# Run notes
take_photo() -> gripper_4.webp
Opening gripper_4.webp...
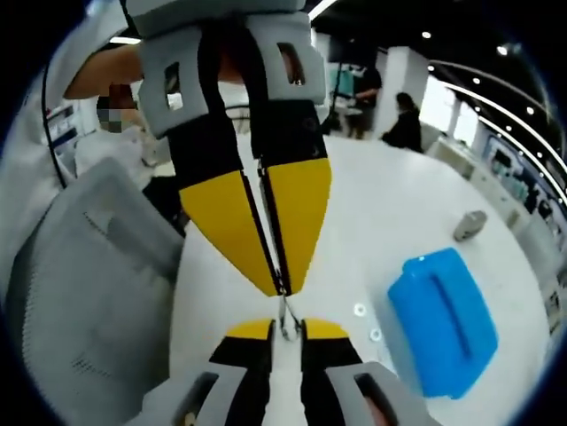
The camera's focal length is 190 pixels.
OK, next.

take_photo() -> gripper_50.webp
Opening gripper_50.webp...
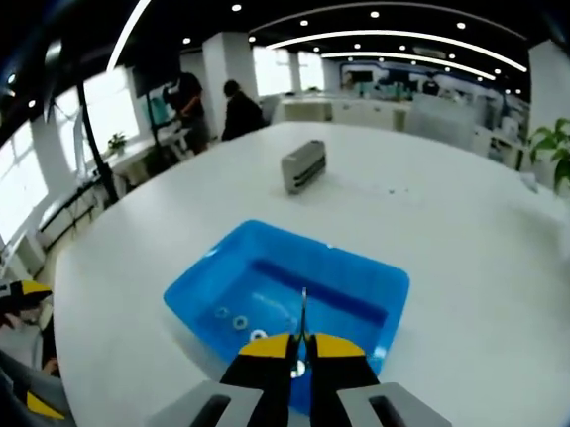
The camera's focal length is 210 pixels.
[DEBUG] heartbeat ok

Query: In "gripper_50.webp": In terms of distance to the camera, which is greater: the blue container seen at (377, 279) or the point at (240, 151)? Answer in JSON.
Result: {"answer": "point at (240, 151)"}
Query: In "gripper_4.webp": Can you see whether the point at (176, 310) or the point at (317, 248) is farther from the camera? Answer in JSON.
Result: {"answer": "point at (317, 248)"}
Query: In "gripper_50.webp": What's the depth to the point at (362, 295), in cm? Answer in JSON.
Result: {"answer_cm": 17.0}
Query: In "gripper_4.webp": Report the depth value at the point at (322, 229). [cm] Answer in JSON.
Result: {"answer_cm": 27.0}
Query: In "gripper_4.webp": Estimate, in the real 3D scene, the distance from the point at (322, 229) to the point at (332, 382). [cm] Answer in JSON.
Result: {"answer_cm": 23.3}
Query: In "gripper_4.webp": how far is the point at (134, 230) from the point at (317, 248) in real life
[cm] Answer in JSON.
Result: {"answer_cm": 23.2}
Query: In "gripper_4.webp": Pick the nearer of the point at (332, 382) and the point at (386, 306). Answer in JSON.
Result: {"answer": "point at (332, 382)"}
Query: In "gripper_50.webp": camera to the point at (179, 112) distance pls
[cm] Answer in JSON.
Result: {"answer_cm": 192.2}
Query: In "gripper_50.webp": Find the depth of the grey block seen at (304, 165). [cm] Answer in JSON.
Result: {"answer_cm": 35.5}
